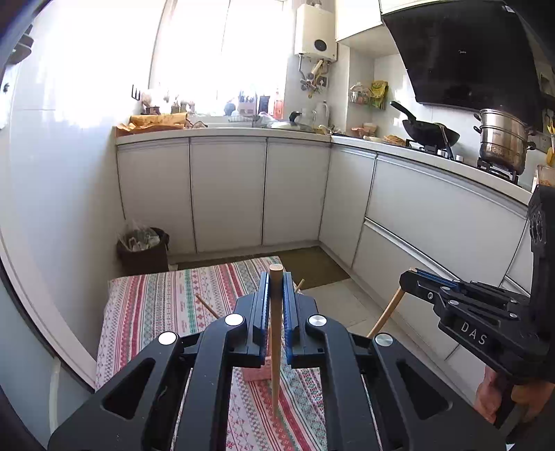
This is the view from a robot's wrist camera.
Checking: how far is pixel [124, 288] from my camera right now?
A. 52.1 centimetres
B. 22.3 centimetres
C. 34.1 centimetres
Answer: A
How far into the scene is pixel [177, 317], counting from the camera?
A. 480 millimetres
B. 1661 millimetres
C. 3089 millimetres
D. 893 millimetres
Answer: A
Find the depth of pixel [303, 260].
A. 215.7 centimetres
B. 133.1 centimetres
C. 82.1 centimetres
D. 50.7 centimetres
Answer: B
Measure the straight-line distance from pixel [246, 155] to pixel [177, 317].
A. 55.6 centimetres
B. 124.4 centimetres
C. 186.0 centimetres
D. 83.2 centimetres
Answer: D
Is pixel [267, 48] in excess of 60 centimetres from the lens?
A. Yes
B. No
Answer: A
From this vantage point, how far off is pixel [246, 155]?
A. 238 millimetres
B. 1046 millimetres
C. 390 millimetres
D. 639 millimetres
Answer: B
